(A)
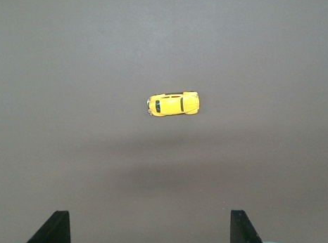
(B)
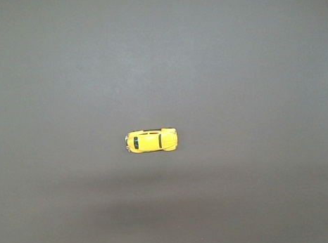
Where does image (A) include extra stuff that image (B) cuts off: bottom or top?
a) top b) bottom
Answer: b)
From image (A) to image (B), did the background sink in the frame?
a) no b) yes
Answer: b)
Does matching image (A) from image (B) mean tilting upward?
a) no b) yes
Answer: a)
